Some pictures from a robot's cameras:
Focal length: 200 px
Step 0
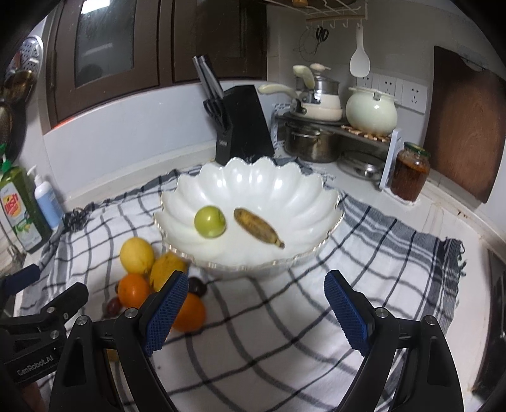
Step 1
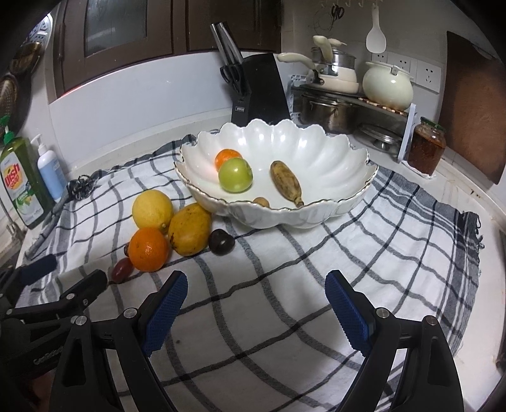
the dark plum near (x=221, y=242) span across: 2.8 cm
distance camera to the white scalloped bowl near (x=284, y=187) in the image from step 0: 38.5 cm
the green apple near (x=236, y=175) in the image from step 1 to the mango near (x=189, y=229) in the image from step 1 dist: 10.0 cm
